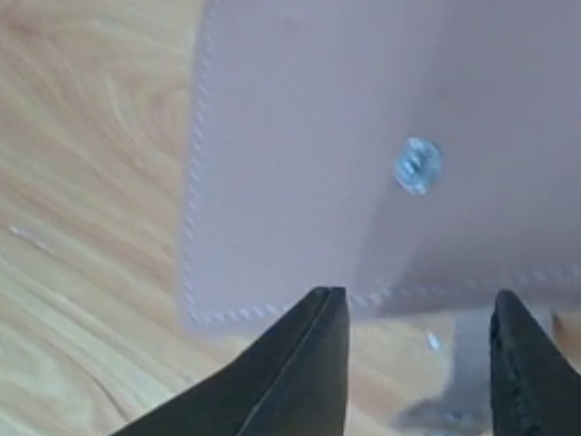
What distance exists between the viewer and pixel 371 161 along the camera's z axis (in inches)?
6.88

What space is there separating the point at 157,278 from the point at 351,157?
0.089 meters

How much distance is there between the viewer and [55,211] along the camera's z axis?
268mm

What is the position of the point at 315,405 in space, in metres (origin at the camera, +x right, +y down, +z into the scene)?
(0.003, 0.021, 0.113)

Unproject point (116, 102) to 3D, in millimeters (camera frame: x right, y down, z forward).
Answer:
(-42, -29, 249)

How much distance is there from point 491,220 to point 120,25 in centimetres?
12.3

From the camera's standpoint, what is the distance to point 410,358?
21.2cm

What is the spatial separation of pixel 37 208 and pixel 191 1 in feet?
0.249

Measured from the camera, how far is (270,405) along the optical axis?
0.099m

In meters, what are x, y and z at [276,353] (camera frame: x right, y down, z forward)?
(-0.001, 0.016, 0.116)

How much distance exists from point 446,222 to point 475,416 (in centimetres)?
4.8

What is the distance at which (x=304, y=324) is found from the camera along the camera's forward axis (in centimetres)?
12.7

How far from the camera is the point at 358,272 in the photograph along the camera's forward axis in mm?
172

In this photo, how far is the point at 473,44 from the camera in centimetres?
16.7

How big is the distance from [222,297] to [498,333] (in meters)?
0.078

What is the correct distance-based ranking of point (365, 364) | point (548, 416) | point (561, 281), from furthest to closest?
point (365, 364)
point (561, 281)
point (548, 416)

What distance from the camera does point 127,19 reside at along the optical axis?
243 mm

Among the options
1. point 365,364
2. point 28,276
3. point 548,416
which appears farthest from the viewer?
point 28,276

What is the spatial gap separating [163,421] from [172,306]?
0.503 ft

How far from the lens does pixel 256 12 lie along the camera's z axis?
188mm

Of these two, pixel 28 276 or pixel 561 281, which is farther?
pixel 28 276

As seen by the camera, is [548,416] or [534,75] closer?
[548,416]

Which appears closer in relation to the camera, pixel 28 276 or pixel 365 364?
pixel 365 364
